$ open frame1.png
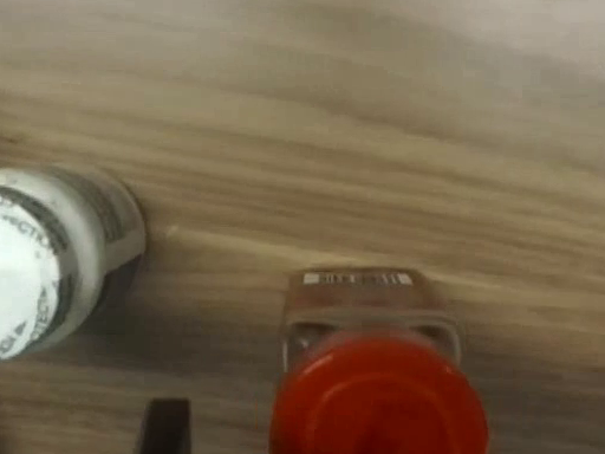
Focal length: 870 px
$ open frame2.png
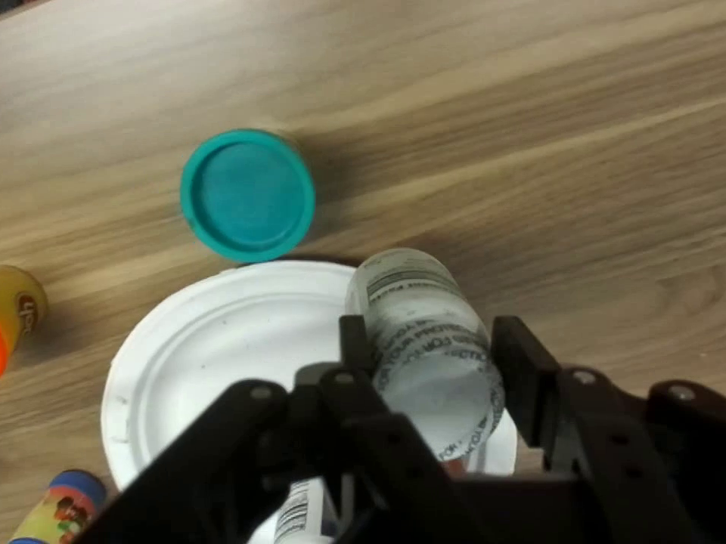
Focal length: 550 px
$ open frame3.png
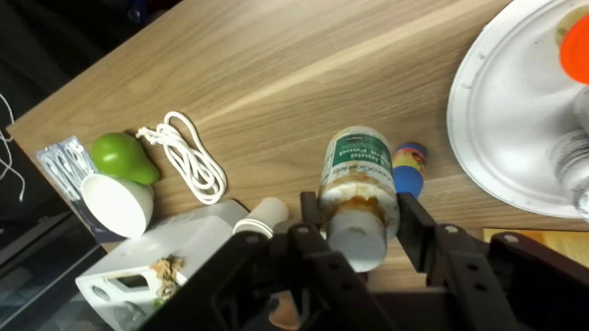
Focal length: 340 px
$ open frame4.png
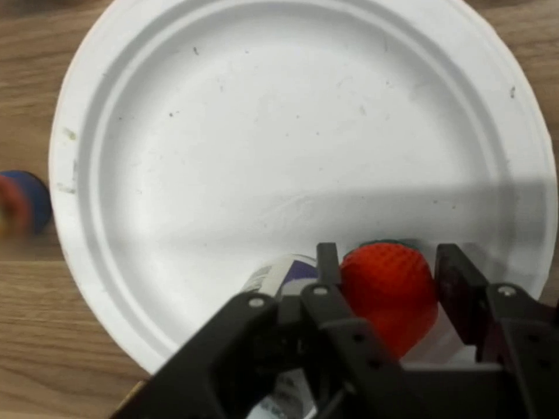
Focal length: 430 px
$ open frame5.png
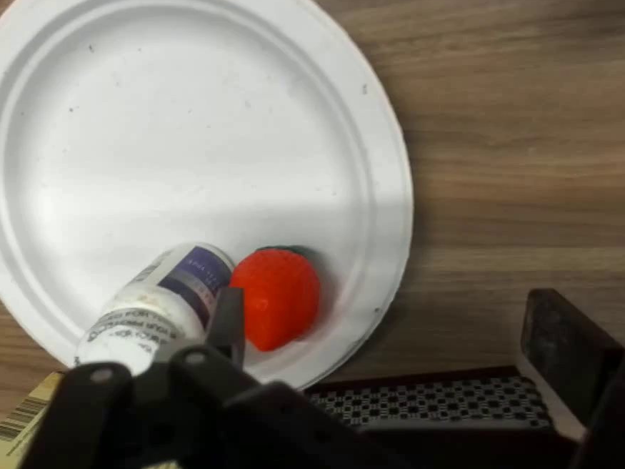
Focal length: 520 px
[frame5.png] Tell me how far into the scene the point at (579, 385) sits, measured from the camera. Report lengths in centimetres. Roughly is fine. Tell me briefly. Looks like 13 cm.
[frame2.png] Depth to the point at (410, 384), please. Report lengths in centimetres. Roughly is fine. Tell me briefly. It's 15 cm away.
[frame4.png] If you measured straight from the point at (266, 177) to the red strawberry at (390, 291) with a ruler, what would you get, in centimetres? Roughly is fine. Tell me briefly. Looks like 8 cm.
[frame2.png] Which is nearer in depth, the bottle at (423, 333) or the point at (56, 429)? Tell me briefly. The bottle at (423, 333) is closer to the camera.
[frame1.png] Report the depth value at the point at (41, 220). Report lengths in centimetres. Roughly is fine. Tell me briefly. 19 cm or so.
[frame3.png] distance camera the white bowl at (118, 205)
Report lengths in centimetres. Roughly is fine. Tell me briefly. It's about 53 cm away.
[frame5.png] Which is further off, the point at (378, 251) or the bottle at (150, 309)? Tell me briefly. The point at (378, 251) is farther.
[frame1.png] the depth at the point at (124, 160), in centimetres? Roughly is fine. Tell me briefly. The camera is 27 cm from the point at (124, 160).
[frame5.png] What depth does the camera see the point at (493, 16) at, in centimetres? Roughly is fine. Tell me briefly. About 21 cm.
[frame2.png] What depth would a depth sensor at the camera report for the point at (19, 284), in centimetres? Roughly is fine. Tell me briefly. About 26 cm from the camera.
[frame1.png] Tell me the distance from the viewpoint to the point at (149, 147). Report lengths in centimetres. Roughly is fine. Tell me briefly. It's about 27 cm away.
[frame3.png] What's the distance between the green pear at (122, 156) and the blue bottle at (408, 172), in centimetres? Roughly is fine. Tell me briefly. I get 38 cm.
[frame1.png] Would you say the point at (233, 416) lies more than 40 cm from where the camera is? no
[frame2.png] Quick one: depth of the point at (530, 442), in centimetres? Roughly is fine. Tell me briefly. It's roughly 14 cm from the lens.
